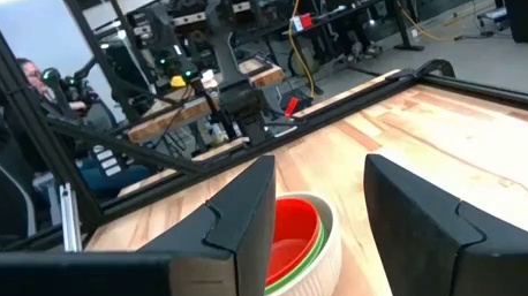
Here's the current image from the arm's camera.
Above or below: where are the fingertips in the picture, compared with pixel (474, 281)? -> above
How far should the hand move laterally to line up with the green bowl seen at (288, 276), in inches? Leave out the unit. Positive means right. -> -0.5
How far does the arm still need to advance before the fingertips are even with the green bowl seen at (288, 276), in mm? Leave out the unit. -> 134
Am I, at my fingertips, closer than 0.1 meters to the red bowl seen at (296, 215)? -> no
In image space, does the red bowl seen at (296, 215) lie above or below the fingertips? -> below
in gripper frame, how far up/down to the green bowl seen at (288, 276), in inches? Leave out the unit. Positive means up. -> -6.6
